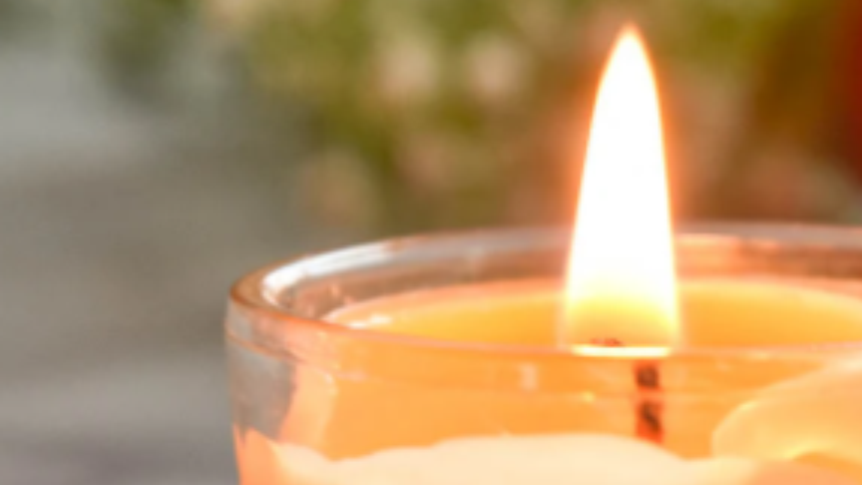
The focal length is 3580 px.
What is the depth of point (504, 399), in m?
0.20
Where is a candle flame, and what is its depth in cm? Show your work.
Location: (624, 217)
Edges: (621, 345), (630, 28)
Apparent size = √((630 - 621)² + (345 - 28)²) = 317 px
Physical size ≈ 2.0 cm
Distance from the camera = focal length × physical size / apparent size = 3580 × 2.0 / 317 = 22.6 cm
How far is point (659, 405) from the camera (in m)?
0.20
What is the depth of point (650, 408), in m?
0.20
